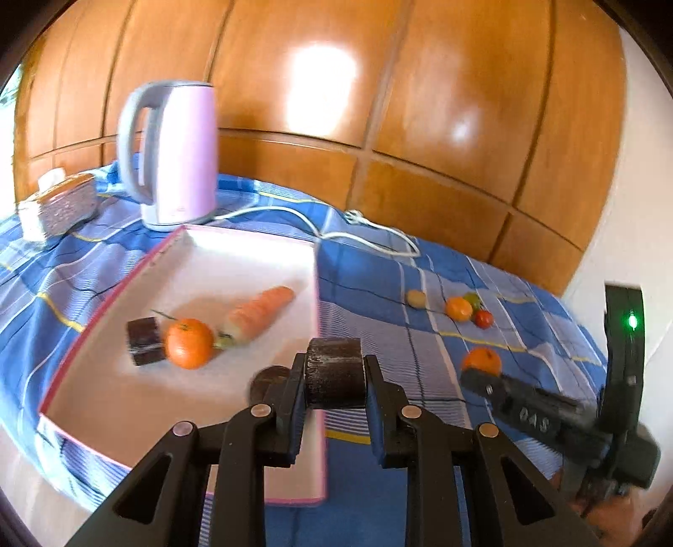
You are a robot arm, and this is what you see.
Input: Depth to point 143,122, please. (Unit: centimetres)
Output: approx. 42.2 cm
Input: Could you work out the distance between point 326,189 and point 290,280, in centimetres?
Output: approx. 31.0 cm
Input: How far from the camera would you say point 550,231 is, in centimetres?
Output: approx. 51.9 cm
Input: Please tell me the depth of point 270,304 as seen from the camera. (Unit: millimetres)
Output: approx. 229 mm
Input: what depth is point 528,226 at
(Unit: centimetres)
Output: approx. 52.3 cm
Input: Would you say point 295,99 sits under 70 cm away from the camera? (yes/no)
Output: yes
